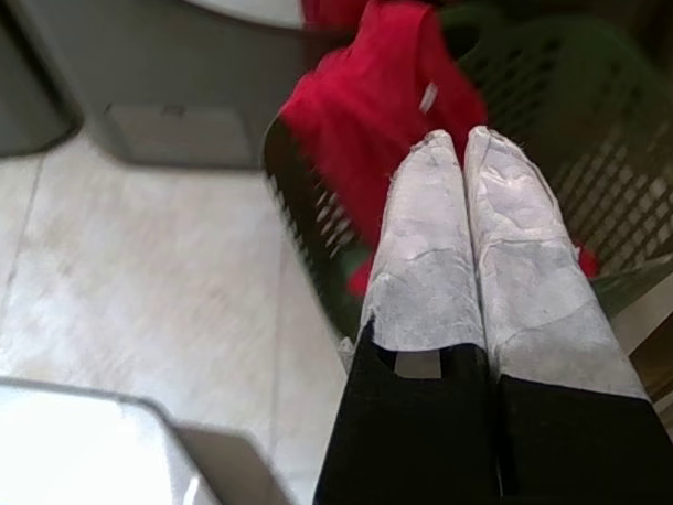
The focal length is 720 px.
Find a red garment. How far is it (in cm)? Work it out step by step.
Location: (386, 90)
Edge pixels: (321, 177), (445, 48)
Size in pixels = sqrt((445 - 321)**2 + (177 - 48)**2) = 179 px
True size ~ 17.8 cm
Distance from the camera = focal length * true size / size in pixels = 720 * 17.8 / 179 = 71.6 cm
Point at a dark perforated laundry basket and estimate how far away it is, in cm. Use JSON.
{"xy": [583, 107], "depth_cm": 80.3}
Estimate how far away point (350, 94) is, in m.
0.66
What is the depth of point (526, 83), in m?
0.79
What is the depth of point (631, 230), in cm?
80.2
